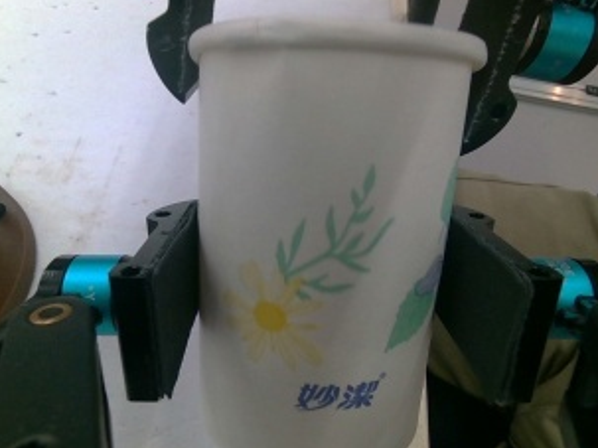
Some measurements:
The camera sees point [251, 411] at a depth of 3.0 inches.
The actual distance between point [559, 281] and point [166, 285] is close to 2.4 inches.
The z-distance from the camera to point [235, 172] is 2.6 inches.
Between point [445, 393] and point [166, 285], the one more in the foreground is point [166, 285].
Point [336, 200] appears at a camera distance of 2.5 inches.
Point [559, 281] appears at a camera distance of 2.6 inches.
